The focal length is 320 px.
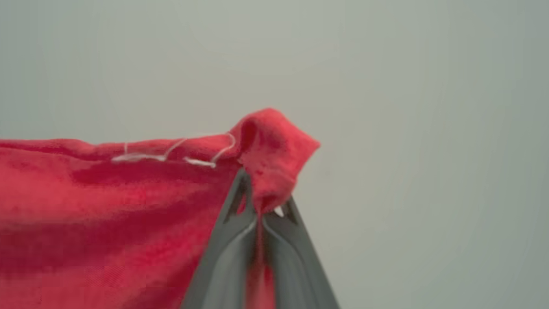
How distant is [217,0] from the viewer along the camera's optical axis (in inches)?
16.17

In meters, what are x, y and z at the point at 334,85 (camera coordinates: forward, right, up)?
(0.417, 0.077, 0.090)

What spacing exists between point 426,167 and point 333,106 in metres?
0.143

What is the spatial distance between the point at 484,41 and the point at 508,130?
0.111 m

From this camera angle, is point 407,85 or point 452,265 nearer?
point 407,85

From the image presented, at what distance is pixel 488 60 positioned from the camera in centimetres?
39.3

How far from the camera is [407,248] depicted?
18.31 inches

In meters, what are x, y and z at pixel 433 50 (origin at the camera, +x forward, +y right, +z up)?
(0.397, 0.193, 0.127)

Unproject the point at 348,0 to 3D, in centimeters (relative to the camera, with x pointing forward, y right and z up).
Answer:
(39.5, 9.1, 19.1)

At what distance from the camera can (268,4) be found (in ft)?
1.318

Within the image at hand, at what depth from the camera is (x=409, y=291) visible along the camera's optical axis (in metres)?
0.471

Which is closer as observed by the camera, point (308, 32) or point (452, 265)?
point (308, 32)

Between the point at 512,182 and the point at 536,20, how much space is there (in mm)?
196

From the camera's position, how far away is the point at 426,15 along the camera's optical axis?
0.390 meters

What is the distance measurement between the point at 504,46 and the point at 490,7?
0.049m

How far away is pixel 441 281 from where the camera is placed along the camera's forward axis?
1.527 feet

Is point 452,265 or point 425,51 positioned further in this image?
point 452,265

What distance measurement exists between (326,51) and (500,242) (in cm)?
34.0

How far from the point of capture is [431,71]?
402mm

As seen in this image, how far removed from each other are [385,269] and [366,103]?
0.240 metres

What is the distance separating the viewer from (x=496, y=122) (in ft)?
1.328
